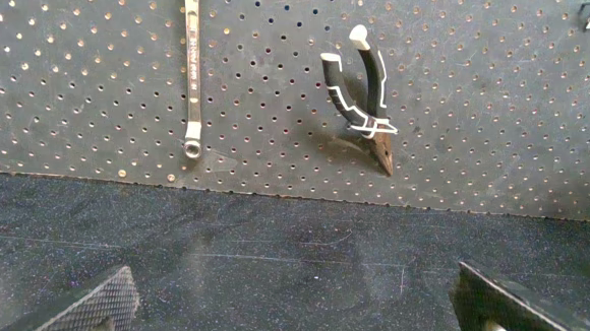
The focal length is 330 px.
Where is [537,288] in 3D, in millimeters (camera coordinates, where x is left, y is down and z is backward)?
(-226, 115, -312)

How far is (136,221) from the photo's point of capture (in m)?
0.309

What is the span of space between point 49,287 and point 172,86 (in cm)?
19.5

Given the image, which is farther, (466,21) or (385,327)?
(466,21)

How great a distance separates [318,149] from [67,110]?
25.5 centimetres

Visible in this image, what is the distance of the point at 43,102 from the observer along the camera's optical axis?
1.023ft

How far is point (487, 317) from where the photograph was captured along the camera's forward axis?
3.24 inches

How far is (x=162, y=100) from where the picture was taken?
0.318 meters

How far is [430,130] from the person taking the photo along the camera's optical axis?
352mm

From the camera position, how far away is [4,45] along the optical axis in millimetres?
287

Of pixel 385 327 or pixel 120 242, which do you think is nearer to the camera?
pixel 385 327

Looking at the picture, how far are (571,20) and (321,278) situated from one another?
0.331 meters

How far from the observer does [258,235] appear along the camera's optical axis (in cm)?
32.0

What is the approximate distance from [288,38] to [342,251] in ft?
0.678

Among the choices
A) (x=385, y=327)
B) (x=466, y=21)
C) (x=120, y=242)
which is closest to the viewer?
(x=385, y=327)

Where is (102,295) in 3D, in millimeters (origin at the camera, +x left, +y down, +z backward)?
(47, 32, -78)

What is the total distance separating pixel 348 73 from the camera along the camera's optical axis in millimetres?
320
